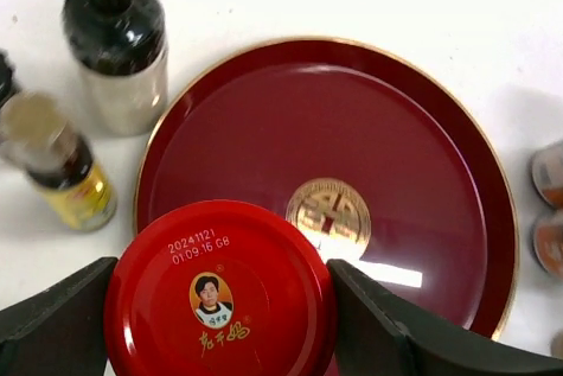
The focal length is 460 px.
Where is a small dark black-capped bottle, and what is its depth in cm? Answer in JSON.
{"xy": [115, 32], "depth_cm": 25.5}
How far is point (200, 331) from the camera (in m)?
0.123
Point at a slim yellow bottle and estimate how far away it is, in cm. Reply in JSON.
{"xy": [53, 154], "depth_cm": 20.8}
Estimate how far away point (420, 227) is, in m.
0.378
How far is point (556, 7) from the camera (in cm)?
45.8
